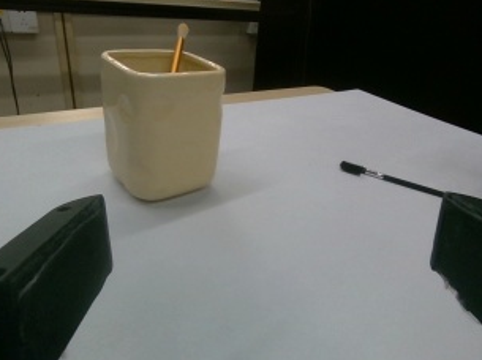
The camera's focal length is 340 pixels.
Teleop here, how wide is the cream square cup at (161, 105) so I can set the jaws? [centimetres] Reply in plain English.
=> Measured across, the cream square cup at (161, 105) comes to 9.6 centimetres.
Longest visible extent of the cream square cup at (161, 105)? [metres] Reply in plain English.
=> The overall length of the cream square cup at (161, 105) works out to 0.135 metres.
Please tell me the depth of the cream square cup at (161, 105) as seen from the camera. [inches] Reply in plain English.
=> The camera is separated from the cream square cup at (161, 105) by 9.7 inches.
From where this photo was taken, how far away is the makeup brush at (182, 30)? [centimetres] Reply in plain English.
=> The range from the camera to the makeup brush at (182, 30) is 31.2 centimetres.
